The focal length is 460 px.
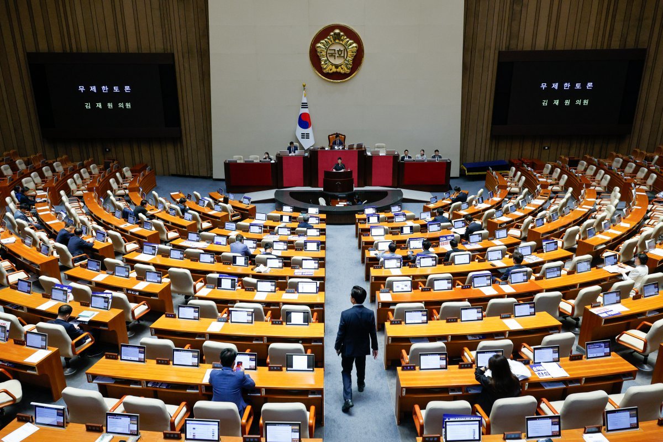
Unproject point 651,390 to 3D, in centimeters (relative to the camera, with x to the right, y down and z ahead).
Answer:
(315, 167, 457)

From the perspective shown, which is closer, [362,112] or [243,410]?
[243,410]

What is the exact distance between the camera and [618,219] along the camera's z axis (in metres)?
12.8

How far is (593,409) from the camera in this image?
4559mm

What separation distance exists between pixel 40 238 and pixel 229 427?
764 cm

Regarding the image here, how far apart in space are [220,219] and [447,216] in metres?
6.45

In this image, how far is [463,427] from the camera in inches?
164

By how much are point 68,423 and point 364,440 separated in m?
3.14

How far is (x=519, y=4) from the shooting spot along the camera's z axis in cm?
1816

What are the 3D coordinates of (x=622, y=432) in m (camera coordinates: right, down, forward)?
(2.71, 1.97, 4.32)

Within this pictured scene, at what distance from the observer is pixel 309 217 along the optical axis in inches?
491

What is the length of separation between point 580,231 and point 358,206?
612 centimetres

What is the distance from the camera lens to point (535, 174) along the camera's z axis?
688 inches

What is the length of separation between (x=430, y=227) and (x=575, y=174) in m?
8.40

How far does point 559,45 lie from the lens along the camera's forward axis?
18.5 m

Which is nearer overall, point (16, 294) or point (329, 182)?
point (16, 294)

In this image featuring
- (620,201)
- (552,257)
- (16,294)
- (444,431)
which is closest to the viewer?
(444,431)

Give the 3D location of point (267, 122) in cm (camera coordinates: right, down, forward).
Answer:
(-265, -406, 1909)

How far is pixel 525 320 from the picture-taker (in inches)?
254

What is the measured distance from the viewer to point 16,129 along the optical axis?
63.1 feet

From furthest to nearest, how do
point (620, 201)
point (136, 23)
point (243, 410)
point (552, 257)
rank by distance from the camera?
point (136, 23) > point (620, 201) > point (552, 257) > point (243, 410)

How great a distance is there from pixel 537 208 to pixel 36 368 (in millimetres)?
12106

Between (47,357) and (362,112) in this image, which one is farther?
(362,112)
